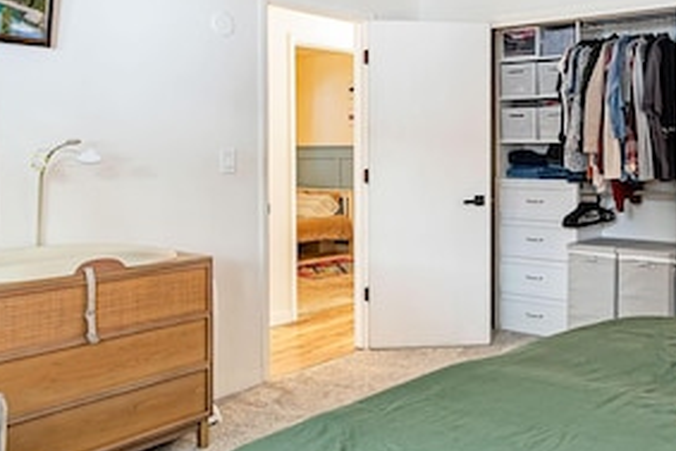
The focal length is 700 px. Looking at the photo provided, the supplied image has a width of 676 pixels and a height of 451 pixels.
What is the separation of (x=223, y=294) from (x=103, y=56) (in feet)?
4.06

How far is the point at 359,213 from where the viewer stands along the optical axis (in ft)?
14.4

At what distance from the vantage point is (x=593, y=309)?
399 cm

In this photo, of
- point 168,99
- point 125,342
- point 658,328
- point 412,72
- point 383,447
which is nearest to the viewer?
point 383,447

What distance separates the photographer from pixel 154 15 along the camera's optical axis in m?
3.36

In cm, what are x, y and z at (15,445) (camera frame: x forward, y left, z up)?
(254, 98, -69)

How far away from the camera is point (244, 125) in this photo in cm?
371

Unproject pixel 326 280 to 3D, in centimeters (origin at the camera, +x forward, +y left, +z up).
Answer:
(671, 6, -50)

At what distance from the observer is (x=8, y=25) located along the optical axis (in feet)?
9.51

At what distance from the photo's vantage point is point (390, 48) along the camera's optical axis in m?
4.22

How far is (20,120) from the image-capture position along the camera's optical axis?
9.85ft

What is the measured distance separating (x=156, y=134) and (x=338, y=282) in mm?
3410

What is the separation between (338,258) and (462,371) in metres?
5.65

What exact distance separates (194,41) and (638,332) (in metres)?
2.51

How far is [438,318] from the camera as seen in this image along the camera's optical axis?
432cm

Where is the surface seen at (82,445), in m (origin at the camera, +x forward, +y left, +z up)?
(2.69, 0.84, -0.74)

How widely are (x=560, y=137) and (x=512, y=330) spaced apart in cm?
131

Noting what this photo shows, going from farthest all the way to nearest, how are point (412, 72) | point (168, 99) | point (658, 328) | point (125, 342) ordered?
point (412, 72), point (168, 99), point (125, 342), point (658, 328)

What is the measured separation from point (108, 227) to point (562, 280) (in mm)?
2555

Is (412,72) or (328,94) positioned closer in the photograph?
(412,72)

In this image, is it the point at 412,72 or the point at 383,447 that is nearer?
the point at 383,447

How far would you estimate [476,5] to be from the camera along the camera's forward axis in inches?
170

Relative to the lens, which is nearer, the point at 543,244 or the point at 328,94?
the point at 543,244
